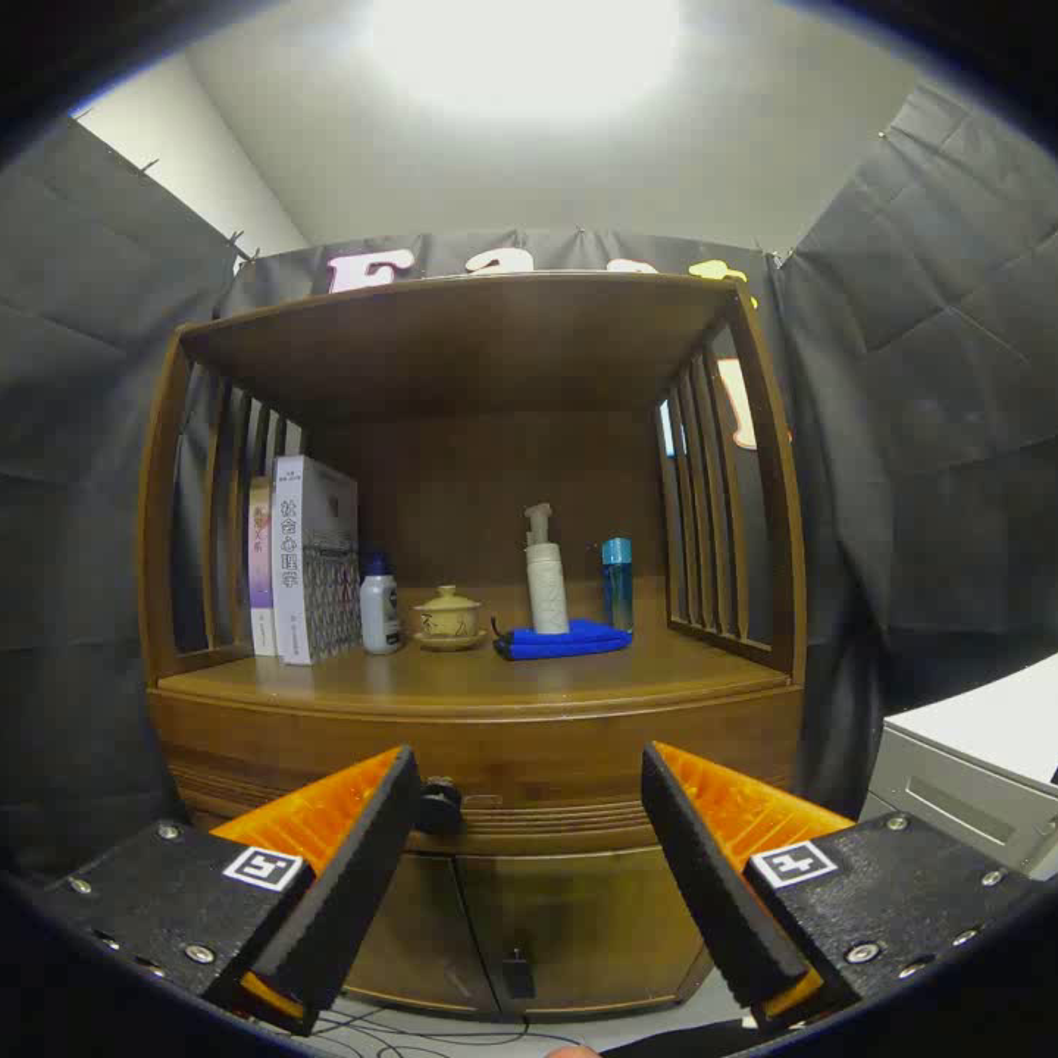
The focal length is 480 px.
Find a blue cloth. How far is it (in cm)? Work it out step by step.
Position in the image: (589, 637)
Opposite edges: (497, 646), (627, 632)
Size in the image = √((627 - 497)² + (646 - 632)²) = 131 px
Real size ≈ 15.9 cm
Distance = focal length · real size / size in the image = 480 · 15.9 / 131 = 58.3 cm
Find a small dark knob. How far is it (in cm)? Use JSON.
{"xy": [438, 805], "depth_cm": 28.6}
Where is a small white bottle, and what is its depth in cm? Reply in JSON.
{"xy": [379, 626], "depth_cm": 58.6}
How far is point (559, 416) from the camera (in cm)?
74.3
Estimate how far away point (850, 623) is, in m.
1.063
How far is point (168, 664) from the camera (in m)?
0.377
